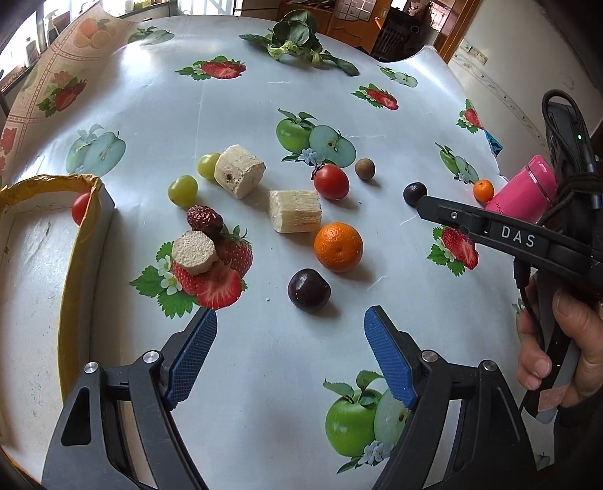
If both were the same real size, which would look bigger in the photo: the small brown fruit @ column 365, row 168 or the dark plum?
the dark plum
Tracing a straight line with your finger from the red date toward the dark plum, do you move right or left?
right
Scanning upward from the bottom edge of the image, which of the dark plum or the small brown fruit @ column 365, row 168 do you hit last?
the small brown fruit
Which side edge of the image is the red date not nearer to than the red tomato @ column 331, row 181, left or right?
right
